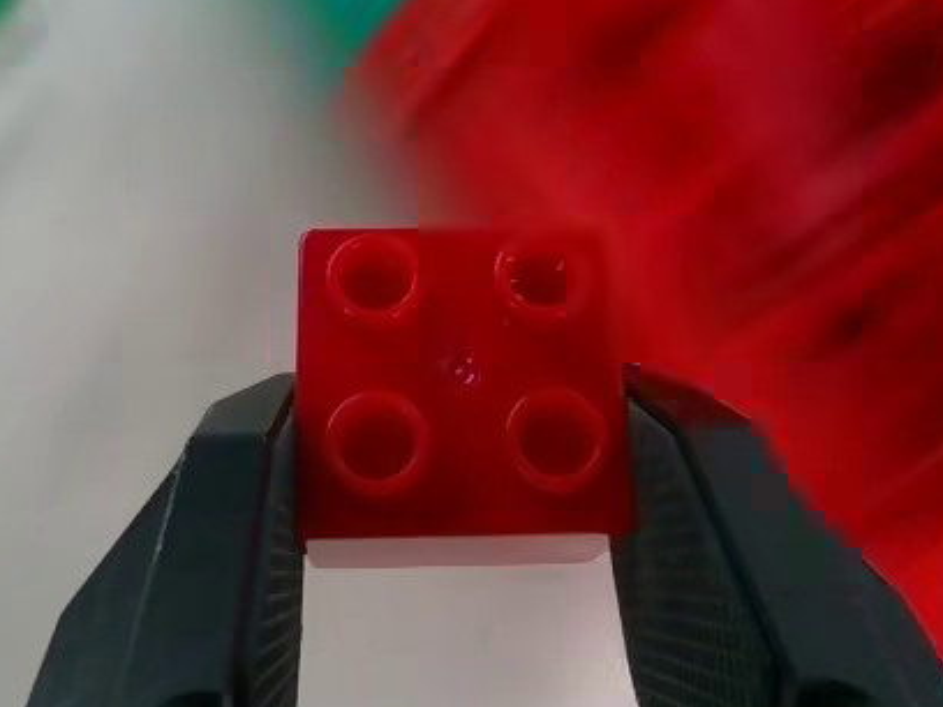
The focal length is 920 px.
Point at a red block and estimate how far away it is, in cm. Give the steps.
Pixel: (456, 359)
Endpoints: (296, 384), (620, 384)
Apparent size = 620 - 296 = 324 px
Actual size: about 3.1 cm
Depth = focal length * actual size / apparent size = 920 * 3.1 / 324 = 8.8 cm
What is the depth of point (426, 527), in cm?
8.3
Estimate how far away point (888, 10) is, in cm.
17.4
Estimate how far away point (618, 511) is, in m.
0.083
